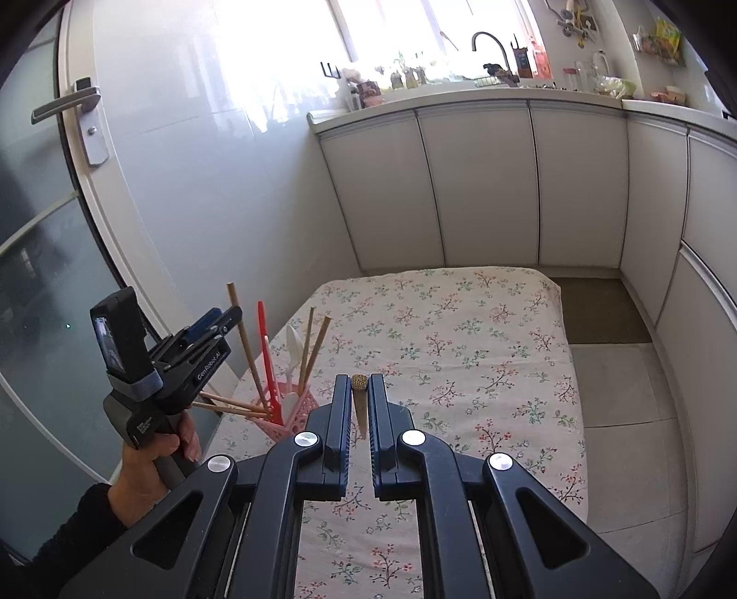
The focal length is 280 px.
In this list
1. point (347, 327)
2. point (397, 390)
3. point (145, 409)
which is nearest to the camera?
point (145, 409)

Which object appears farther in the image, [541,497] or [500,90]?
[500,90]

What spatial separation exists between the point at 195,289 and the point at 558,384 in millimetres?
742

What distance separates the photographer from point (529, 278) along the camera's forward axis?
561 millimetres

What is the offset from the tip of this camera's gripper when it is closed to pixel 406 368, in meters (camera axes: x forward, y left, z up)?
(0.355, -0.079, -0.064)

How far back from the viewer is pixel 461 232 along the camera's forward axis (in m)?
1.022

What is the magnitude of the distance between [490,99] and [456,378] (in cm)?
88.0

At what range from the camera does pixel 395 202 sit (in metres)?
1.046

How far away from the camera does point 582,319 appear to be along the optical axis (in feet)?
2.600

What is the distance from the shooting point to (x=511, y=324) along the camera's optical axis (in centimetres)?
48.3

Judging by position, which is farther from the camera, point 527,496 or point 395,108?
point 395,108

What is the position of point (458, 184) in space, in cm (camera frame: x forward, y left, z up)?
(90.7, -35.6, 45.7)

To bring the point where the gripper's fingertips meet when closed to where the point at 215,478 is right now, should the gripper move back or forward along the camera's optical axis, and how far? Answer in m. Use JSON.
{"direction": "back", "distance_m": 0.077}

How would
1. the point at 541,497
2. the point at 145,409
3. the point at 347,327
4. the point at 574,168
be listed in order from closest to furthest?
the point at 541,497
the point at 145,409
the point at 347,327
the point at 574,168

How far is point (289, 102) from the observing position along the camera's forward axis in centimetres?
79.4

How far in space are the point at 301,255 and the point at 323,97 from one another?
753 mm

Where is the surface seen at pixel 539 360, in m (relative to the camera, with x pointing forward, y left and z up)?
(0.401, -0.302, -0.082)

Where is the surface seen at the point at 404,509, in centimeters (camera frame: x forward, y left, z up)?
(28.8, -5.6, -24.9)

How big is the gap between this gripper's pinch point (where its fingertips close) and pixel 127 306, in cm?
17.6

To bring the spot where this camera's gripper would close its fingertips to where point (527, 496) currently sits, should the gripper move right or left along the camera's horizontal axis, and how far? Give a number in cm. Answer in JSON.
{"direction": "right", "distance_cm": 3.8}

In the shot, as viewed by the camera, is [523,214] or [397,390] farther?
[523,214]

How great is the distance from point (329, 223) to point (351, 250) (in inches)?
7.93

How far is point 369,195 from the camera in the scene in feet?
3.493

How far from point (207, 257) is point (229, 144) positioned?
321 mm

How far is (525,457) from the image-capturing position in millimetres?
288

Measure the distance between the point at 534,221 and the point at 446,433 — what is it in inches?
35.11

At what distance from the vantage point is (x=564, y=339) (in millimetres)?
417
